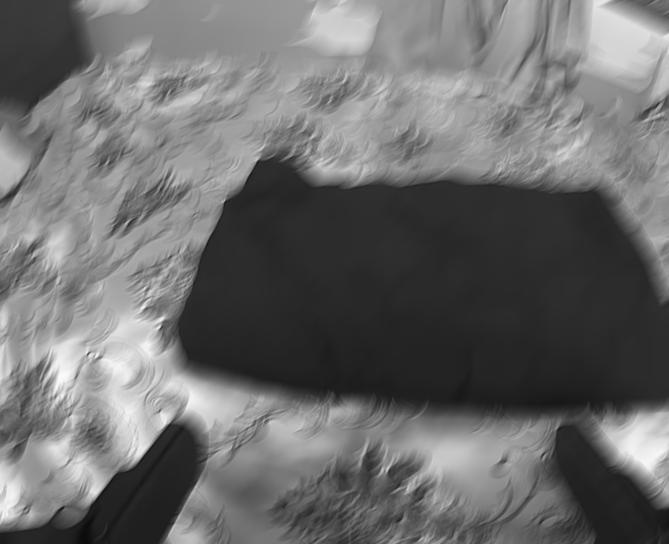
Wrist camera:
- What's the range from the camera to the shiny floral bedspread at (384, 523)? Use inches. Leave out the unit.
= 12.1
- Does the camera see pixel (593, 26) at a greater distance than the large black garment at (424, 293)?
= Yep
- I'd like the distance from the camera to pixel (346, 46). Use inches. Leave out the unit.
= 48.8
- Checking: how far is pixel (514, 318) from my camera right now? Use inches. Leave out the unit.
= 13.8
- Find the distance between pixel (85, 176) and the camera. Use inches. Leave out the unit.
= 30.6
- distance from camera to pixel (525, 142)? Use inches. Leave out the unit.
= 33.4
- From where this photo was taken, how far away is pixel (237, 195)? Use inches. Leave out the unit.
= 17.5
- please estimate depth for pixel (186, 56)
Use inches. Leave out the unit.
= 50.4
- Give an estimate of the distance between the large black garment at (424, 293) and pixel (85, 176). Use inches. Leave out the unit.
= 30.8
